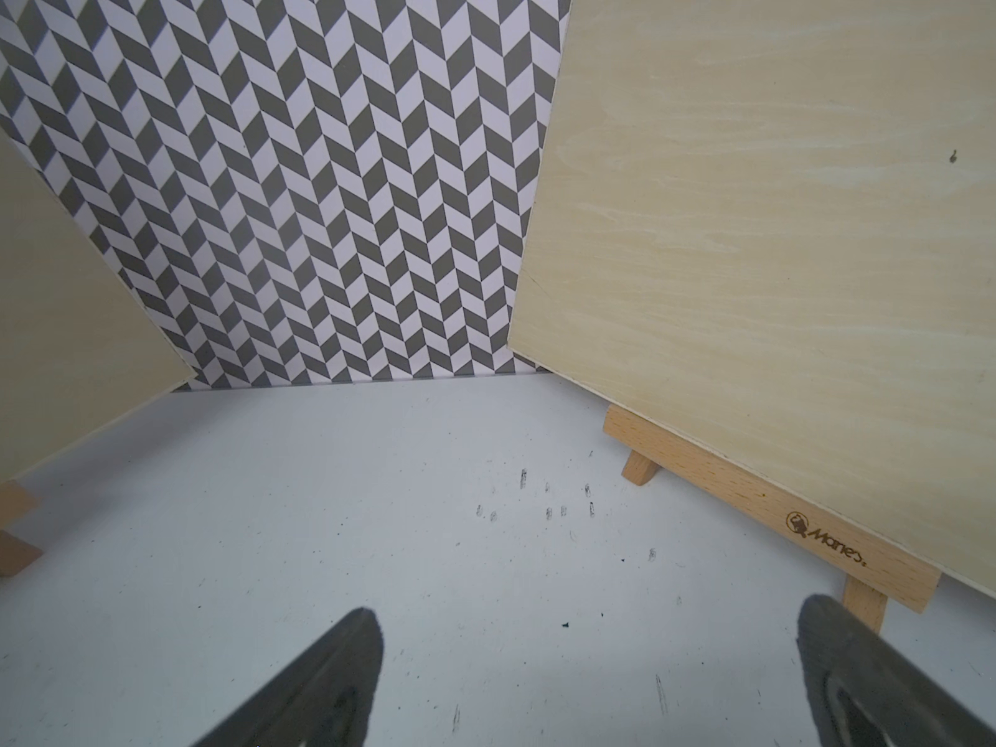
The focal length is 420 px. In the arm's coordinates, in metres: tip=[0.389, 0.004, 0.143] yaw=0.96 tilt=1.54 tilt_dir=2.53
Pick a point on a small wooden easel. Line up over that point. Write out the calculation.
Small wooden easel: at (886, 571)
Where the gripper would land: below the image
Gap right in the image ≈ 0.155 m
Gap up in the image ≈ 0.080 m
Image right, in the arm's axes = (cos(yaw), sin(yaw)) = (cos(0.96), sin(0.96)) = (0.574, 0.819)
Image up, in the arm's axes = (-sin(yaw), cos(yaw)) = (-0.819, 0.574)
Move = gap right × image right + gap up × image up = 0.155 × (0.574, 0.819) + 0.080 × (-0.819, 0.574) = (0.023, 0.173) m
Goal = tip + move = (0.389, 0.004) + (0.023, 0.173) = (0.412, 0.177) m
Distance to move = √(0.023² + 0.173²) = 0.175 m
Lined up already (within 0.02 m)? 0.175 ≥ 0.02, so no
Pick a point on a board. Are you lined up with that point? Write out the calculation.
Board: at (828, 247)
Where the gripper would land: below the image
Gap right in the image ≈ 0.135 m
Gap up in the image ≈ 0.157 m
Image right, in the arm's axes = (cos(yaw), sin(yaw)) = (cos(0.96), sin(0.96)) = (0.574, 0.819)
Image up, in the arm's axes = (-sin(yaw), cos(yaw)) = (-0.819, 0.574)
Move = gap right × image right + gap up × image up = 0.135 × (0.574, 0.819) + 0.157 × (-0.819, 0.574) = (-0.051, 0.201) m
Goal = tip + move = (0.389, 0.004) + (-0.051, 0.201) = (0.338, 0.205) m
Distance to move = √((-0.051)² + 0.201²) = 0.207 m
Lined up (within 0.02 m)? 0.207 ≥ 0.02, so no
